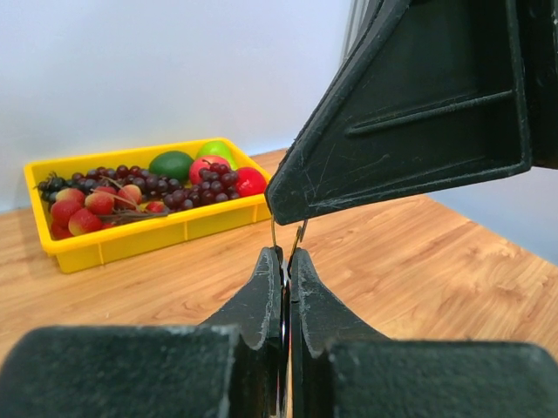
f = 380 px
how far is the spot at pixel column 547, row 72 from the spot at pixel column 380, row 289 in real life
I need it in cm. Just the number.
50.1
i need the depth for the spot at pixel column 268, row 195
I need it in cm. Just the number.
12.6
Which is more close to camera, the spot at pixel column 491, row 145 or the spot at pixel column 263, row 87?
spot at pixel column 491, row 145
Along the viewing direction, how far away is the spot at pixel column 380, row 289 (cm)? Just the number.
56.6
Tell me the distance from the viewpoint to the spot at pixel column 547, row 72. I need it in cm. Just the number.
9.8
